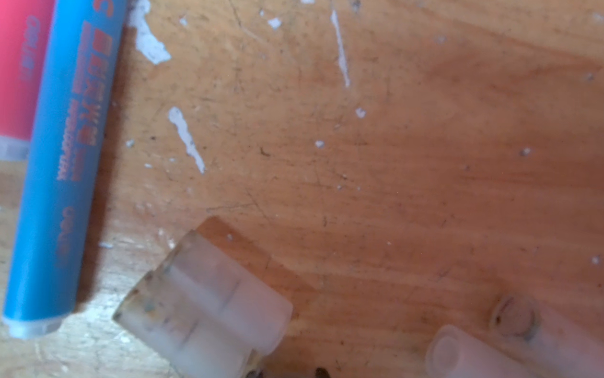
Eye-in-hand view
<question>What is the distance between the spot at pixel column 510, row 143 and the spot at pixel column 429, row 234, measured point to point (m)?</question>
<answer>0.036 metres</answer>
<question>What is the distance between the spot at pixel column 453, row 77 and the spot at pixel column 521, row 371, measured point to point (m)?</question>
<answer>0.083 metres</answer>
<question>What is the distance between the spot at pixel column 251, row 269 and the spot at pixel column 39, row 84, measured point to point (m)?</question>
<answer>0.072 metres</answer>
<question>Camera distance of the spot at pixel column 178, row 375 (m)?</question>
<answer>It's roughly 0.094 metres from the lens.</answer>
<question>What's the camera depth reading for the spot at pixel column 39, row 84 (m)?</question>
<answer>About 0.081 metres.</answer>
